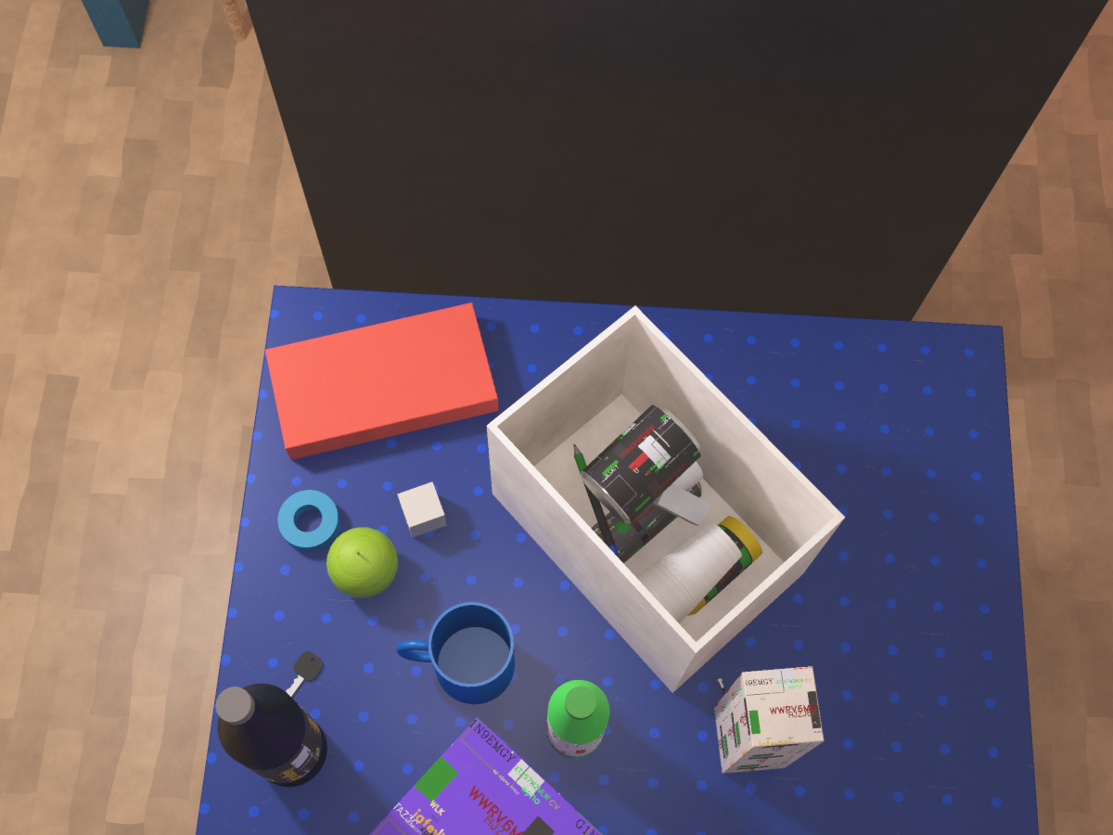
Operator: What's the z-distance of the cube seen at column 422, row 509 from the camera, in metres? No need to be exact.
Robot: 1.5
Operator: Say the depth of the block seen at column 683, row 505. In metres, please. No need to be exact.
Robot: 1.4
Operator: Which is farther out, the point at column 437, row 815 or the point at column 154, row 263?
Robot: point at column 154, row 263
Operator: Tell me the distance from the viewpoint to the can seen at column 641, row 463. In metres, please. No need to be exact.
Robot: 1.4
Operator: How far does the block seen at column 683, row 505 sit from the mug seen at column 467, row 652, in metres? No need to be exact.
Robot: 0.3
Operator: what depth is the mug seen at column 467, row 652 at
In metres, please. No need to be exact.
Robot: 1.5
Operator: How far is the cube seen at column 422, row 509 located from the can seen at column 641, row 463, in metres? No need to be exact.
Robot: 0.3
